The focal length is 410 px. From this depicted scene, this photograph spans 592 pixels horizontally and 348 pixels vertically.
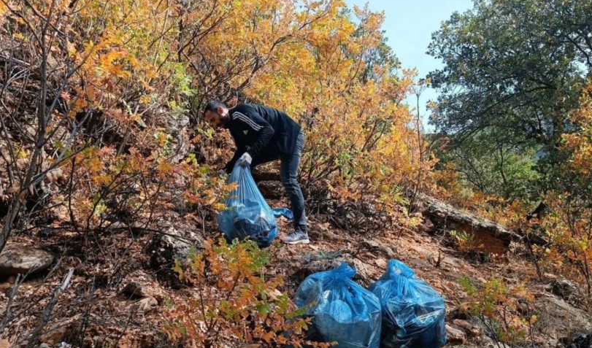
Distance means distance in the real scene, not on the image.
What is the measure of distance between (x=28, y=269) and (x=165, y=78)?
1.76m

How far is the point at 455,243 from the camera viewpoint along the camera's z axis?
5.18 metres

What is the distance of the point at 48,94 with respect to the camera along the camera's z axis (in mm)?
3305

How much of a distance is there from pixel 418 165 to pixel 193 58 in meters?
2.98

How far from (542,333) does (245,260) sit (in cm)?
251

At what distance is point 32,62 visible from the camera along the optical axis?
2.58 metres

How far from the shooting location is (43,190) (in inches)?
117

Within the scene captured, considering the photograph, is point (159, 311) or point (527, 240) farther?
point (527, 240)

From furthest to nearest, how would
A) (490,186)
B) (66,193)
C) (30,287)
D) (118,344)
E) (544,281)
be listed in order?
(490,186)
(544,281)
(66,193)
(30,287)
(118,344)

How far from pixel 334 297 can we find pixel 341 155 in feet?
8.51

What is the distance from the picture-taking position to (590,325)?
3119 millimetres

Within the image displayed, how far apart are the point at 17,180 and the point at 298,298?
213 cm

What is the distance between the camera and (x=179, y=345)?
198cm

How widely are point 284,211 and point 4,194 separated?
217cm

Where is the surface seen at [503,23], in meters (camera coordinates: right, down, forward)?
(4.95, -3.59, 9.80)

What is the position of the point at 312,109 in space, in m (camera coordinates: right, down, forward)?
(0.20, -0.76, 4.84)

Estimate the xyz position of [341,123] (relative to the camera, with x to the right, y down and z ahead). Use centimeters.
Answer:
(51, -56, 458)

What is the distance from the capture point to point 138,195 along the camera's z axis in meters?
3.02

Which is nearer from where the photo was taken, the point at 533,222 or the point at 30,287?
the point at 30,287

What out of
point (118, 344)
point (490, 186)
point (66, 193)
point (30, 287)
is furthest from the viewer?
point (490, 186)

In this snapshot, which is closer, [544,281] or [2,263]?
[2,263]

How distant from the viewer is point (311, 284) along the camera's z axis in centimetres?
230

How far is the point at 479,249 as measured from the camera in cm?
496
